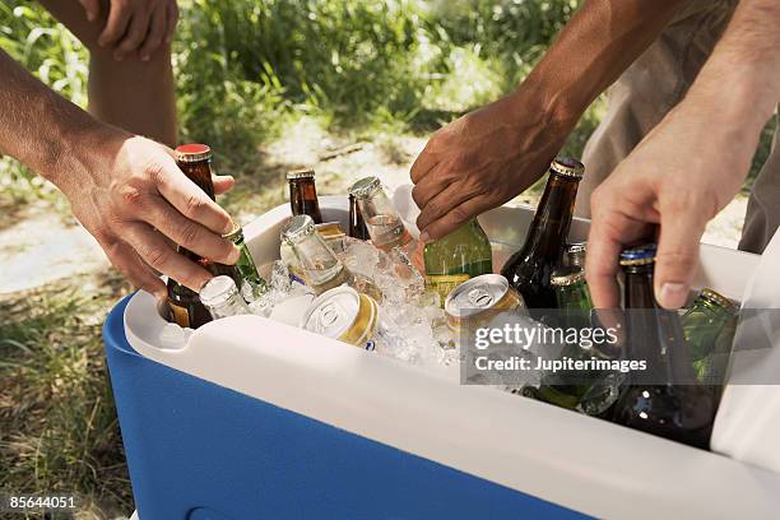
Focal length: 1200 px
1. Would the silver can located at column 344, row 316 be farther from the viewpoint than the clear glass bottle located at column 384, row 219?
No.
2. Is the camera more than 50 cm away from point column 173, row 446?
Yes.
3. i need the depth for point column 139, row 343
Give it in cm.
It's about 105.7 cm away.
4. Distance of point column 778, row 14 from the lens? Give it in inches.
Around 37.4 in.
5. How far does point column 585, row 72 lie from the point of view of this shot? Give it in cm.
It's 121.7 cm away.
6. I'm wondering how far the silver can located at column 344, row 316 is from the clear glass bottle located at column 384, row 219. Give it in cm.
Around 20.3 cm.
